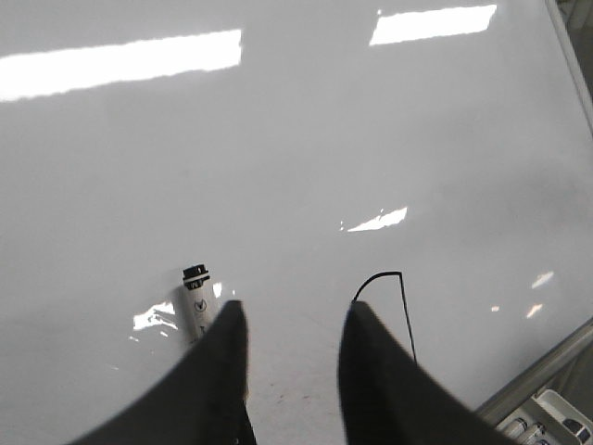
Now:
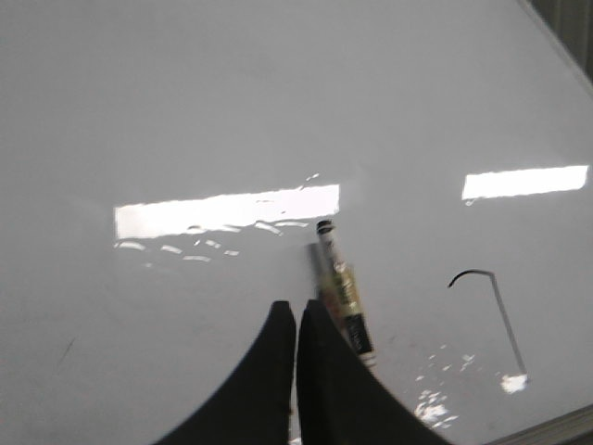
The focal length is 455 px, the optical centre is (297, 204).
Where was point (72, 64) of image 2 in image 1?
out of view
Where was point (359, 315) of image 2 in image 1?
hidden
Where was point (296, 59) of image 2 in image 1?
out of view
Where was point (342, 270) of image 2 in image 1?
hidden
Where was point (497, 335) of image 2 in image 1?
hidden
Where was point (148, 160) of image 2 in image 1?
out of view
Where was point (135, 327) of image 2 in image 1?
out of view
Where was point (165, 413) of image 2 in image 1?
out of view
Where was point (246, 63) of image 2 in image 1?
out of view
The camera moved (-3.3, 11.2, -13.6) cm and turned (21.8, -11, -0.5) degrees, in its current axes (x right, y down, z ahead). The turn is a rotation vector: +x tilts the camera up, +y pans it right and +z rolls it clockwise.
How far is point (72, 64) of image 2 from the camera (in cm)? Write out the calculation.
Match in image 1: out of view, so can't triangulate
Depth ≈ 39.2 cm
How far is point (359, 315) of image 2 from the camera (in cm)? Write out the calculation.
Match in image 1: hidden, so can't triangulate
Depth ≈ 34.3 cm
